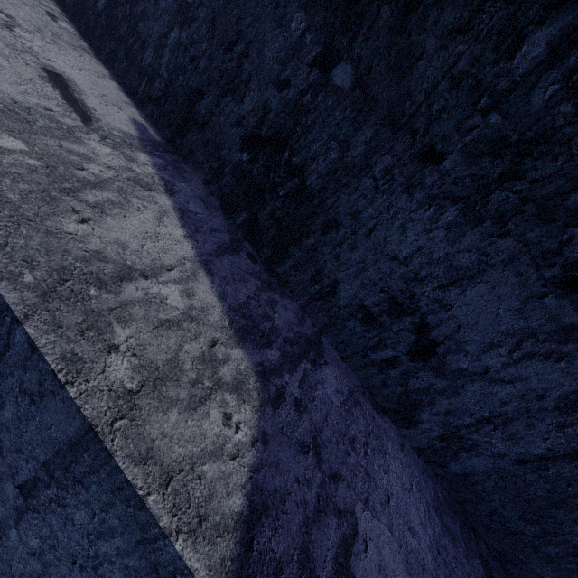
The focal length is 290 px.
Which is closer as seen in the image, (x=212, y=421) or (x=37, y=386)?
(x=37, y=386)

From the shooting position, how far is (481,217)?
100.0 inches

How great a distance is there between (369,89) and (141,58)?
2.99 metres

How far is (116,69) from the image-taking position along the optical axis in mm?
3852

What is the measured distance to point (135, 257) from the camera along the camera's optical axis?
85.3 inches

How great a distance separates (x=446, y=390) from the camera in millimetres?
3037

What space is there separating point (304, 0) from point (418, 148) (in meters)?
1.79

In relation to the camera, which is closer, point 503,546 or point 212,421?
point 212,421

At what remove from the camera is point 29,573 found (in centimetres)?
220

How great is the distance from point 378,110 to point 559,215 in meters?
1.71

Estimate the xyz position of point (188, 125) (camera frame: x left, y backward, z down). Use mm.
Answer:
(1248, -3582, -2032)

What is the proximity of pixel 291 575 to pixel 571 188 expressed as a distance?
9.88 feet

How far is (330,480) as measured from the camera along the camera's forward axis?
7.12 feet

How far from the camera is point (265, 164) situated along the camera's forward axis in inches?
129

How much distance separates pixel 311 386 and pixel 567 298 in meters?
2.26

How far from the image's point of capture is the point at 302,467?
6.77 feet

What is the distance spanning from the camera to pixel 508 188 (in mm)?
2281

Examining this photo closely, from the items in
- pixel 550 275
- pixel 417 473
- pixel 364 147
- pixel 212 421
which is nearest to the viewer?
pixel 212 421

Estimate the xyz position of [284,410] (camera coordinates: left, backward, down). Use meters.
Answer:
(0.03, -2.28, 0.96)

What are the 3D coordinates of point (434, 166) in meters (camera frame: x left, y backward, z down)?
(-1.32, -2.62, -1.11)

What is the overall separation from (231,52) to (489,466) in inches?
205

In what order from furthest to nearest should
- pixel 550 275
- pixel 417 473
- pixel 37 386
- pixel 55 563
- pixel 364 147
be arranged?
pixel 417 473 > pixel 364 147 > pixel 550 275 > pixel 55 563 > pixel 37 386
